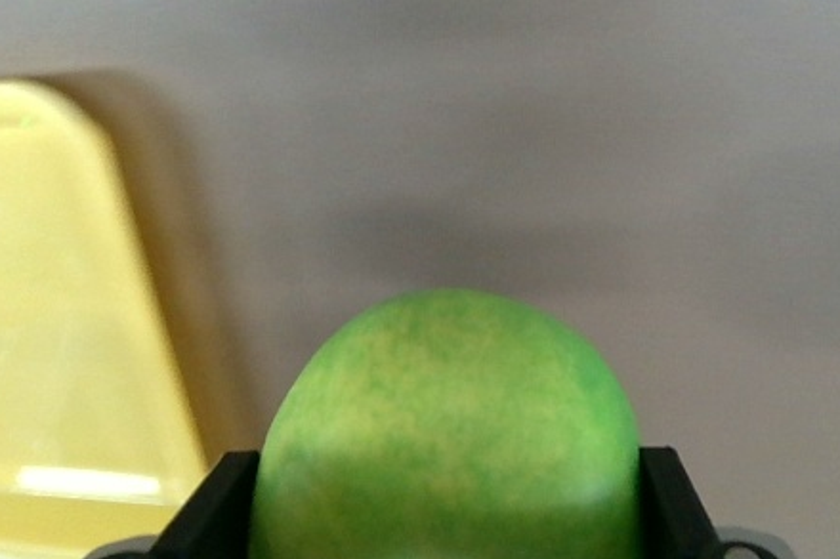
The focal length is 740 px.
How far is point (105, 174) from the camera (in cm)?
31.3
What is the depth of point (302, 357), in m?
0.35
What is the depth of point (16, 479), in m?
0.43
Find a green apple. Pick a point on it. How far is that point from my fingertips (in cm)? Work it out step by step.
Where the fingertips would meet: pixel (450, 470), depth ≈ 16.4 cm
Green apple: pixel (445, 502), depth ≈ 12.7 cm
Forward = object depth - fingertip depth = 12.7 - 16.4 = -3.7 cm
Right of the fingertips ≈ 0.2 cm
Down from the fingertips ≈ -0.8 cm
Straight-line distance = √(forward² + right² + down²) = √((-3.7)² + 0.2² + (-0.8)²) = 3.8 cm
